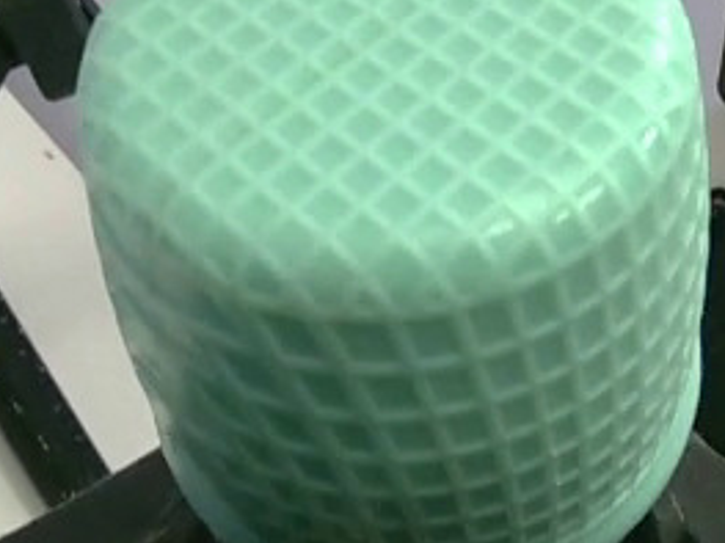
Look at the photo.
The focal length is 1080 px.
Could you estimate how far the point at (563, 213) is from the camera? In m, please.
~0.055 m

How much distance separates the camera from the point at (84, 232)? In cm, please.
~81.9 cm

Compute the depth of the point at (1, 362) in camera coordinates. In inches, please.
~25.8 in

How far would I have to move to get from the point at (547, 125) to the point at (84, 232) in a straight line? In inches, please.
~31.2 in

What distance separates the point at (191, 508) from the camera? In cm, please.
~9.0 cm

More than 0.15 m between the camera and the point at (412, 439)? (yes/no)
no

